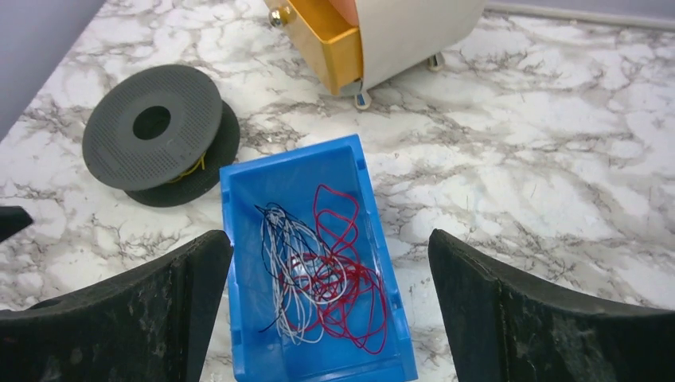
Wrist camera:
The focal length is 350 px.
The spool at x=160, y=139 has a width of 187 millimetres.
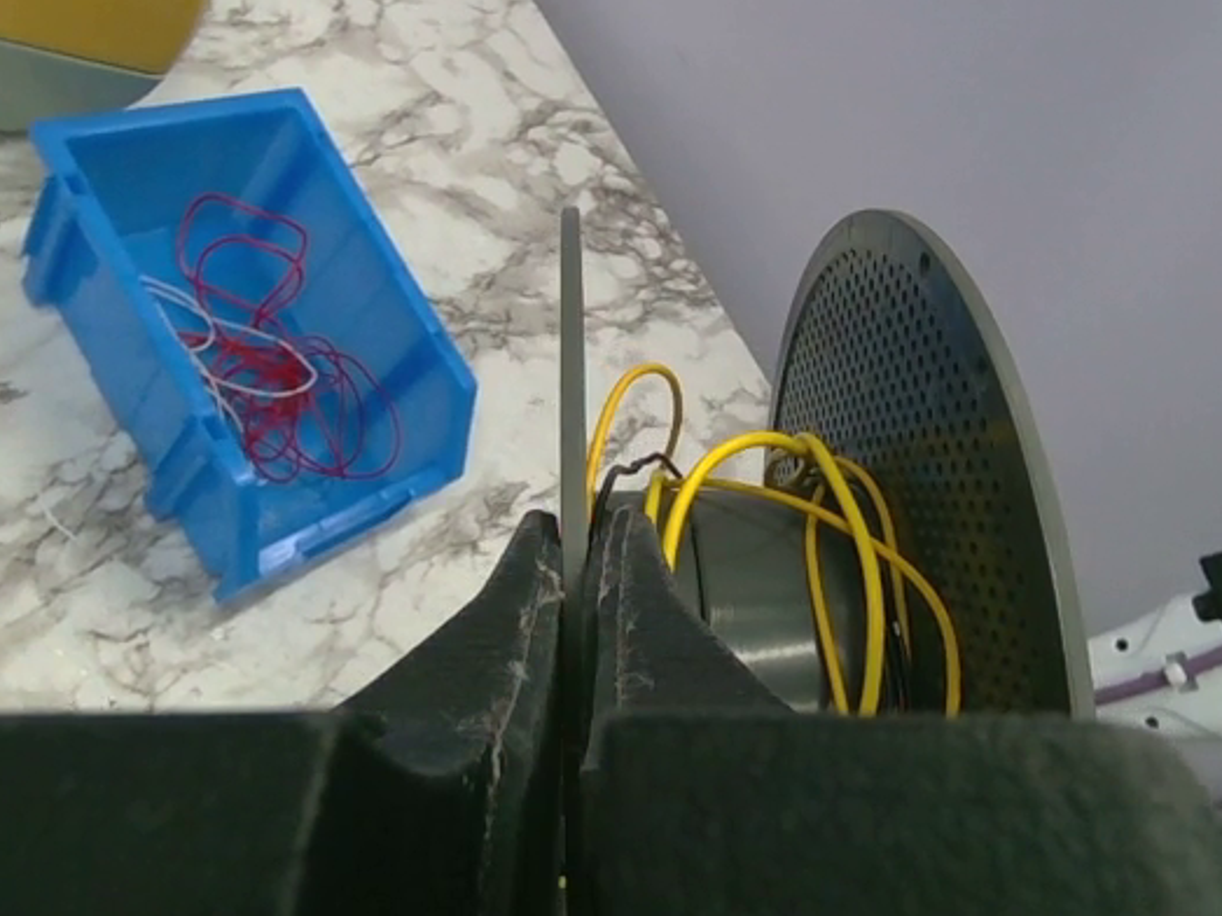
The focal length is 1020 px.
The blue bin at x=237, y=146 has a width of 172 millimetres.
